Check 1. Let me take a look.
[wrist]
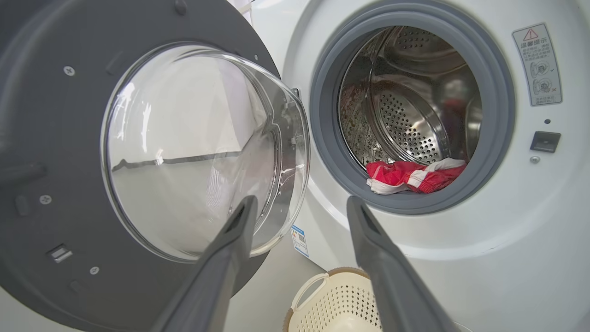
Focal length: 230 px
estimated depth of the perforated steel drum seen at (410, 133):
69.8 cm
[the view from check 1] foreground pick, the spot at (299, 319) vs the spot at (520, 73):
The spot at (520, 73)
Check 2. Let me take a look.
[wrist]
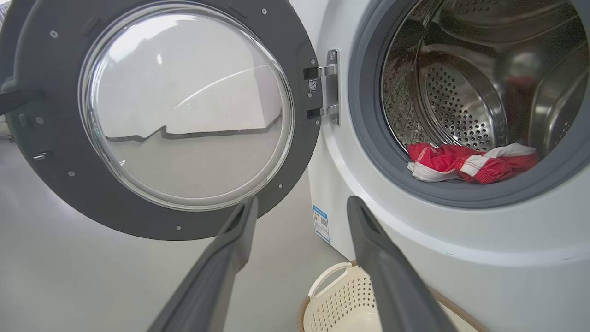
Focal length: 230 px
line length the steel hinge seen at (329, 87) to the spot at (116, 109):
35.5 cm
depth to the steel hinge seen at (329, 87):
44.7 cm
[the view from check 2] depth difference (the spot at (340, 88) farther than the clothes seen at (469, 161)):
10.0 cm
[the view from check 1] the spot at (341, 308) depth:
52.3 cm
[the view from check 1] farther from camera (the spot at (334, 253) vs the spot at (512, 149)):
The spot at (334, 253)
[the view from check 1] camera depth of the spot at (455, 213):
33.6 cm
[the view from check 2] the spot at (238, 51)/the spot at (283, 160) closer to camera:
The spot at (238, 51)
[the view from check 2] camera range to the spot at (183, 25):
30.5 cm
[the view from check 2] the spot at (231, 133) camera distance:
38.6 cm
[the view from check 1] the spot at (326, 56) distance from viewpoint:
40.0 cm
